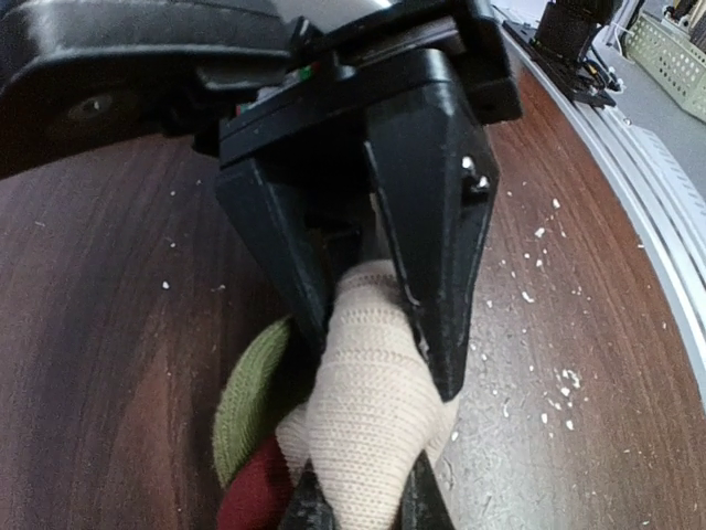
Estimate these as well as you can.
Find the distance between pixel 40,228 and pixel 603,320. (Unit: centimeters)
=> 30.5 centimeters.
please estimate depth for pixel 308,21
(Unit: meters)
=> 0.089 meters.
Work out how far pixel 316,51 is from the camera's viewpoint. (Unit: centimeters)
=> 8.3 centimeters.
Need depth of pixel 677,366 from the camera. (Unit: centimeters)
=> 15.0 centimeters.
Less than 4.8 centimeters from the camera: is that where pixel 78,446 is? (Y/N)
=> N.
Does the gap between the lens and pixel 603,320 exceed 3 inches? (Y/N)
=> Y.
